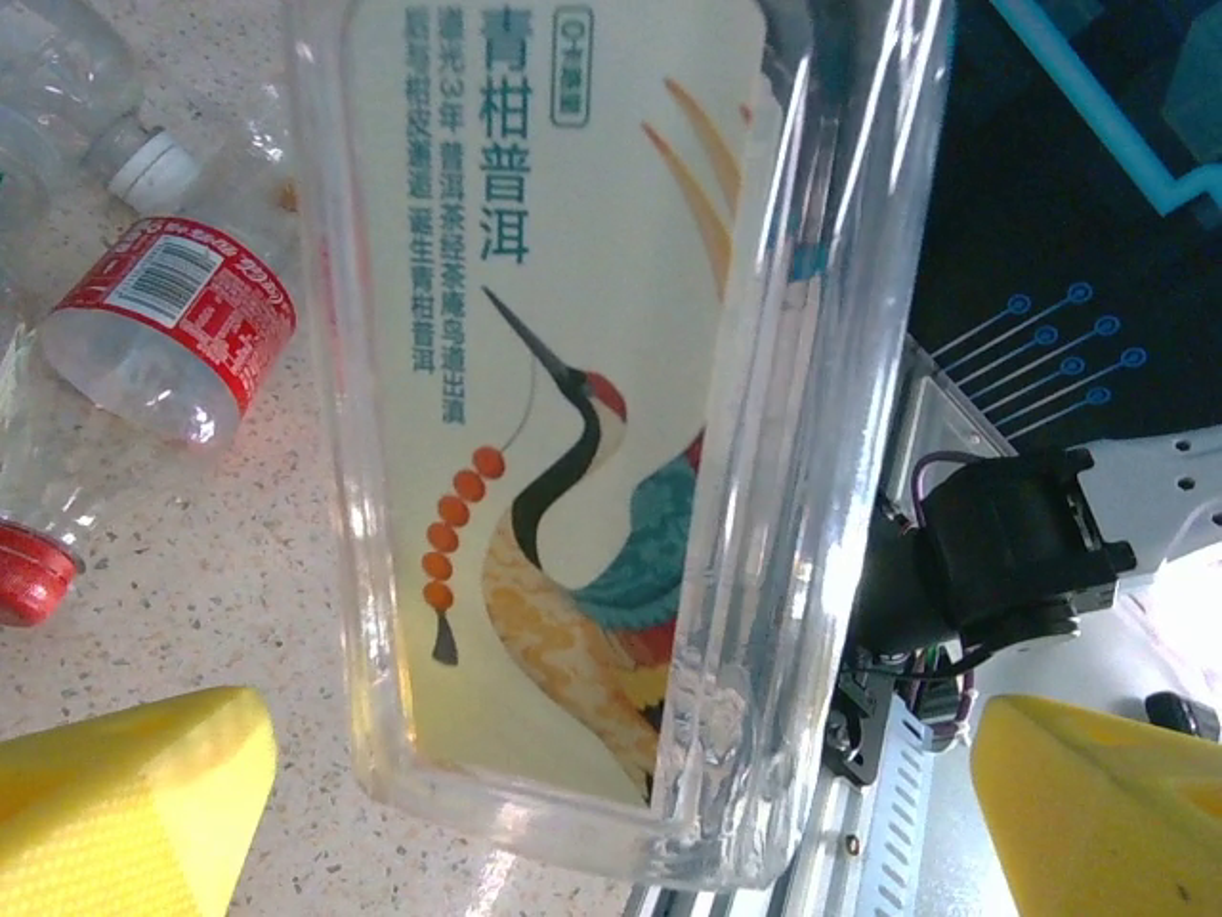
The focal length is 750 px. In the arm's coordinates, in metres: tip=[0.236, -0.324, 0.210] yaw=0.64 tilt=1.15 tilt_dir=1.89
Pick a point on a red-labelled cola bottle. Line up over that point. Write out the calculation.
Red-labelled cola bottle: at (163, 325)
Going straight down, the gripper lands at: (258, 849)
Offset right in the picture ≈ -0.075 m
Offset up in the picture ≈ 0.128 m
Picture right, in the arm's axes = (cos(yaw), sin(yaw)) = (cos(0.64), sin(0.64)) = (0.802, 0.597)
Picture up, in the arm's axes = (-sin(yaw), cos(yaw)) = (-0.597, 0.802)
Move = offset right × picture right + offset up × picture up = -0.075 × (0.802, 0.597) + 0.128 × (-0.597, 0.802) = (-0.137, 0.058) m
Goal = tip + move = (0.236, -0.324) + (-0.137, 0.058) = (0.099, -0.266) m
Distance to move = √((-0.137)² + 0.058²) = 0.149 m
Already lined up (within 0.02 m)? 0.149 ≥ 0.02, so no
